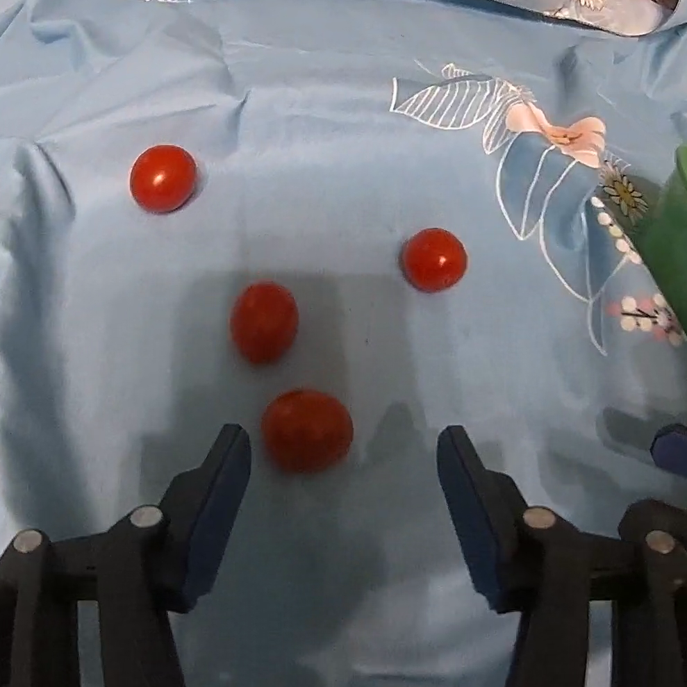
Would you say the red tomato at (305, 426) is wider than 4 cm? True or false?
false
Across the image, toward the red tomato at (305, 426), which way does the blue flowered cloth at (15, 351) need to go? Left or right?
right
